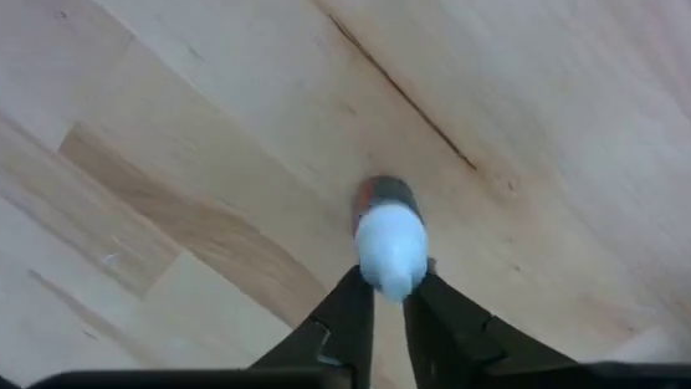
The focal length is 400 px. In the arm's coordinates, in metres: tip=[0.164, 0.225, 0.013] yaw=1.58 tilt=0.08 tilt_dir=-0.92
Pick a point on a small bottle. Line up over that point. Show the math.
Small bottle: pixel (390, 237)
Where the gripper would land: (395, 249)
Error right in the picture ≈ -0.002 m
Error up in the picture ≈ 0.019 m
Picture right, in the arm's axes = (cos(yaw), sin(yaw)) = (cos(1.58), sin(1.58)) = (-0.009, 1.000)
Picture up, in the arm's axes = (-sin(yaw), cos(yaw)) = (-1.000, -0.009)
Move = error right * picture right + error up * picture up = -0.002 * (-0.009, 1.000) + 0.019 * (-1.000, -0.009) = (-0.019, -0.002) m
Goal = tip + move = (0.164, 0.225) + (-0.019, -0.002) = (0.145, 0.223) m
Length of the move = sqrt((-0.019)^2 + (-0.002)^2) = 0.019 m
Lined up already (within 0.02 m)? 0.019 < 0.02, so yes
